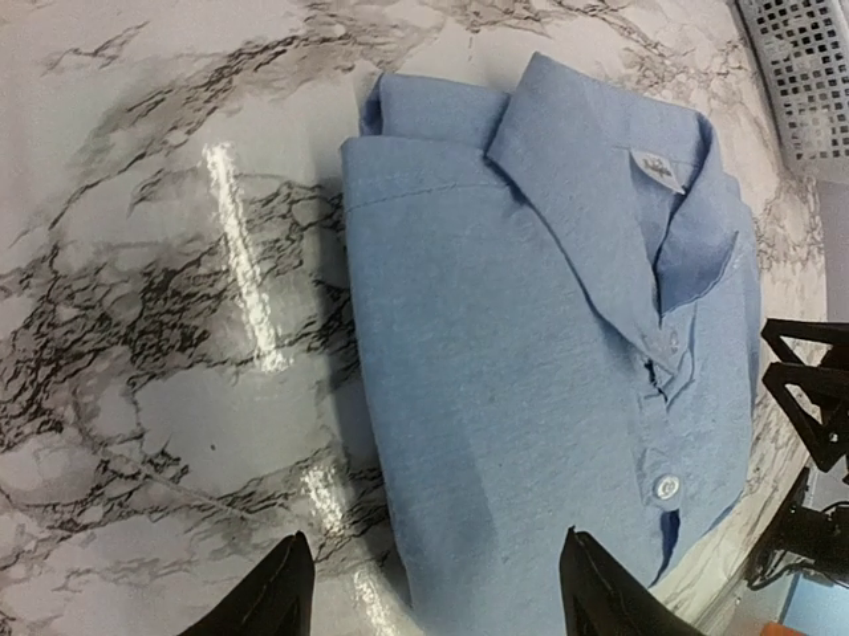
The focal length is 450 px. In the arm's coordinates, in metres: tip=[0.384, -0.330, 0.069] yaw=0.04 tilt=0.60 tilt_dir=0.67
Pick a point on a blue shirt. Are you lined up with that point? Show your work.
Blue shirt: pixel (559, 308)
Spot straight below the gripper: (386, 508)
Offset right in the picture ≈ 0.058 m
Offset up in the picture ≈ 0.055 m
Picture right, in the arm's axes = (cos(yaw), sin(yaw)) = (cos(0.04), sin(0.04)) = (0.999, 0.040)
Picture up, in the arm's axes = (-sin(yaw), cos(yaw)) = (-0.040, 0.999)
Move = offset right × picture right + offset up × picture up = 0.058 × (0.999, 0.040) + 0.055 × (-0.040, 0.999) = (0.056, 0.057) m
New position = tip + move = (0.384, -0.330) + (0.056, 0.057) = (0.440, -0.273) m
Length of the move = √(0.056² + 0.057²) = 0.080 m
Lined up (within 0.02 m)? 0.080 ≥ 0.02, so no
